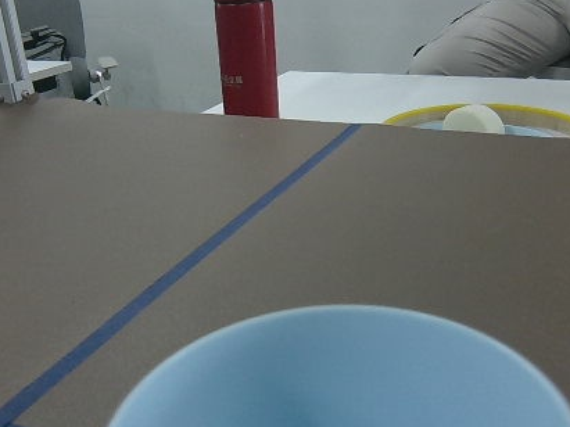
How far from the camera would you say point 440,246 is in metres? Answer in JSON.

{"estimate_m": 0.347}

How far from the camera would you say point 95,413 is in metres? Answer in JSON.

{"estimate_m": 0.242}

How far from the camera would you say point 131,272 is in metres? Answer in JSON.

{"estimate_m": 0.343}

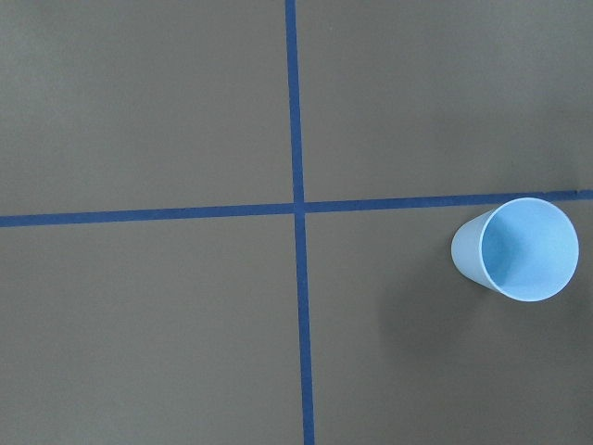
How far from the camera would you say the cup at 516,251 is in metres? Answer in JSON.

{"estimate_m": 0.392}

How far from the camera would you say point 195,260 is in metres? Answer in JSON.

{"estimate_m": 0.403}

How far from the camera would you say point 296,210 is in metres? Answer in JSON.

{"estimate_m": 0.408}

